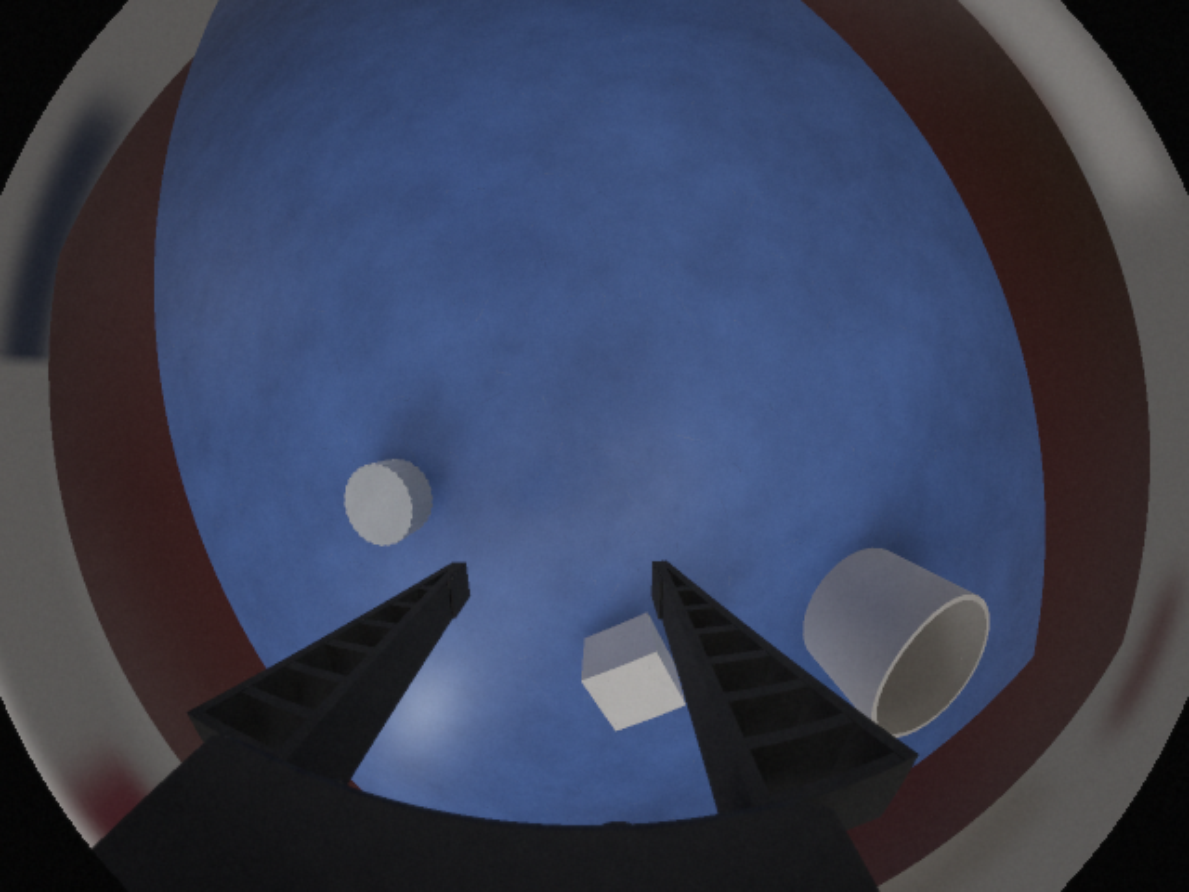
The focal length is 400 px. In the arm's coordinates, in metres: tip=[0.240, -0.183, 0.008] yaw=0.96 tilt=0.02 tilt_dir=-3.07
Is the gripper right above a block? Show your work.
Block: at (630, 673)
Going straight down, the gripper lands at: (570, 533)
Error right in the image ~ 0.029 m
Error up in the image ~ -0.060 m
Image right, in the arm's axes = (cos(yaw), sin(yaw)) = (cos(0.96), sin(0.96)) = (0.574, 0.819)
Image up, in the arm's axes = (-sin(yaw), cos(yaw)) = (-0.819, 0.574)
Move = error right * image right + error up * image up = 0.029 * (0.574, 0.819) + (-0.060) * (-0.819, 0.574) = (0.066, -0.011) m
New position = tip + move = (0.240, -0.183) + (0.066, -0.011) = (0.306, -0.194) m
Length of the move = sqrt(0.066**2 + (-0.011)**2) = 0.067 m
Lined up (within 0.02 m)? 0.067 >= 0.02, so no
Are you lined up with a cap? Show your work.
Cap: at (387, 500)
Going straight down, the gripper lands at: (570, 533)
Error right in the image ~ -0.091 m
Error up in the image ~ 0.022 m
Image right, in the arm's axes = (cos(yaw), sin(yaw)) = (cos(0.96), sin(0.96)) = (0.574, 0.819)
Image up, in the arm's axes = (-sin(yaw), cos(yaw)) = (-0.819, 0.574)
Move = error right * image right + error up * image up = -0.091 * (0.574, 0.819) + 0.022 * (-0.819, 0.574) = (-0.070, -0.062) m
New position = tip + move = (0.240, -0.183) + (-0.070, -0.062) = (0.170, -0.245) m
Length of the move = sqrt((-0.070)**2 + (-0.062)**2) = 0.094 m
Lined up (within 0.02 m)? 0.094 >= 0.02, so no
